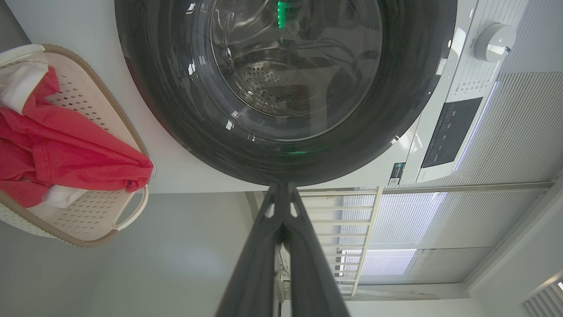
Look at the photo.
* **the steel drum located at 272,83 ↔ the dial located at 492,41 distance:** 35.2 centimetres
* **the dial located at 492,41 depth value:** 31.0 centimetres
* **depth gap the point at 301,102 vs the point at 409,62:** 9.5 centimetres
